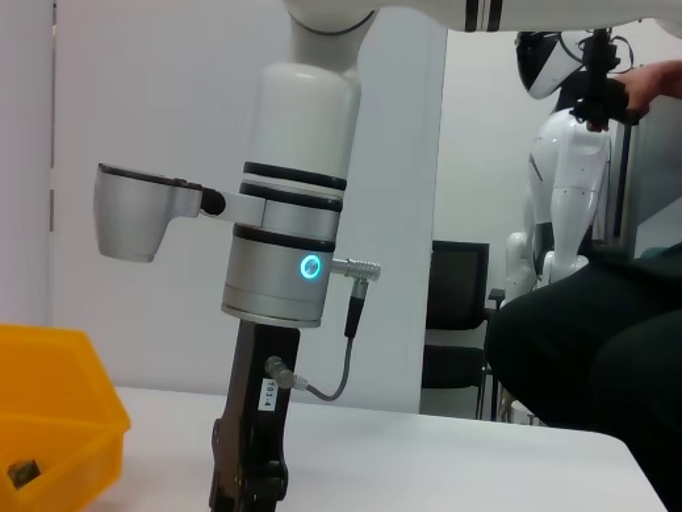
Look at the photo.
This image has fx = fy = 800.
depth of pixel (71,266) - 85 cm
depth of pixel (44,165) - 84 cm
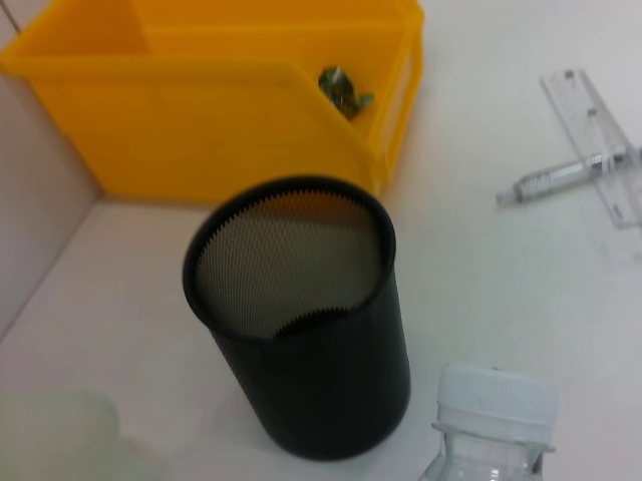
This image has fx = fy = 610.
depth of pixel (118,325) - 36 cm
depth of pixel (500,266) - 33 cm
